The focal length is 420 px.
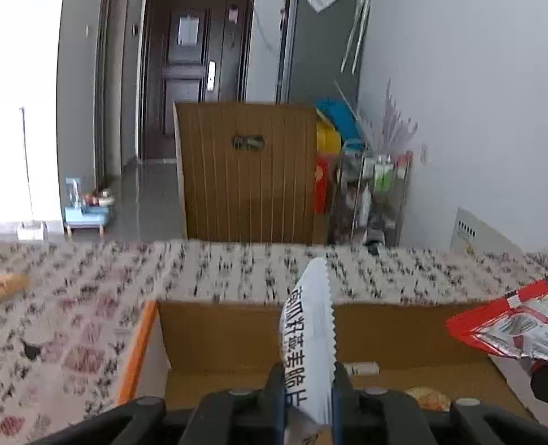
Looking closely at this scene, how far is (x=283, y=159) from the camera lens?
113.7 centimetres

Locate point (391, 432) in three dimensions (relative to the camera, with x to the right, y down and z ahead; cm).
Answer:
(2.3, 4.2, 7.5)

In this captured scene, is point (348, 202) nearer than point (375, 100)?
Yes

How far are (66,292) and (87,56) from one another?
290.7 centimetres

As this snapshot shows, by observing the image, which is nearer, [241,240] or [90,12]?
[241,240]

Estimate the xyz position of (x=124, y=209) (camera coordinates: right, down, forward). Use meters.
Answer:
(-1.105, -0.115, 2.984)

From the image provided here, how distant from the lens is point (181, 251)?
1.838 ft

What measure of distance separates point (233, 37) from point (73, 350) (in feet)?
14.818

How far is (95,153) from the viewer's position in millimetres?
3215

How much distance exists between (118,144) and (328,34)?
6.863ft

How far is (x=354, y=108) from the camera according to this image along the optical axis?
291.2 cm

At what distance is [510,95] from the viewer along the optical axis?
1191mm

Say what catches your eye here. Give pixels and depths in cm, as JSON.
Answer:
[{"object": "patterned tablecloth", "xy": [63, 332], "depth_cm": 36.7}, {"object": "thin white snack packet", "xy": [309, 337], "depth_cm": 12.0}, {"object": "open cardboard box", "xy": [227, 337], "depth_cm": 32.4}]

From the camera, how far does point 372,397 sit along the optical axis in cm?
9.2

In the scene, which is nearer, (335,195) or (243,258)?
(243,258)

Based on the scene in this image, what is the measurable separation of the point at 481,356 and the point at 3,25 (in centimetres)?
291.6

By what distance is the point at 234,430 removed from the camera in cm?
8.4

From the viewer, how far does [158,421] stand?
0.268 ft
